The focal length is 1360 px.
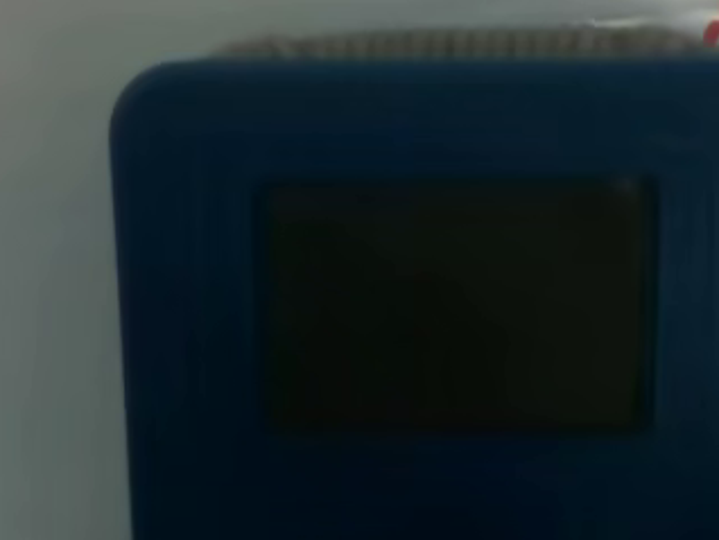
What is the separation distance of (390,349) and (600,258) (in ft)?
0.058

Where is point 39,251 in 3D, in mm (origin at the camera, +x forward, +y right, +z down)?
(138, -32, -2)

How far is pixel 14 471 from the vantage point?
141 mm

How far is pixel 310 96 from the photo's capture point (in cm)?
10.4

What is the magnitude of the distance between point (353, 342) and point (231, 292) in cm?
1.0

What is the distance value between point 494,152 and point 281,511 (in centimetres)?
3.3

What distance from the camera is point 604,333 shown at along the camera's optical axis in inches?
4.12

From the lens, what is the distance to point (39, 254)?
13.8 centimetres

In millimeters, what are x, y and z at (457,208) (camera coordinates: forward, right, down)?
(104, 8, -5)

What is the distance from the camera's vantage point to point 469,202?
0.104 metres

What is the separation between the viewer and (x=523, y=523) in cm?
10.6

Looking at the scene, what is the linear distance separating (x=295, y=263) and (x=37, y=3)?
0.152 ft

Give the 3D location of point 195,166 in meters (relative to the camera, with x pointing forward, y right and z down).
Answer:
(0.105, -0.012, -0.008)

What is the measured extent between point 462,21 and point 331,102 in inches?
1.21

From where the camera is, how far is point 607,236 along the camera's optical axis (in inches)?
4.10

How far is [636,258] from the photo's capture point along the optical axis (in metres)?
0.104

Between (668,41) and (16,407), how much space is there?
74 mm

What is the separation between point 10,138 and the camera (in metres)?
0.137
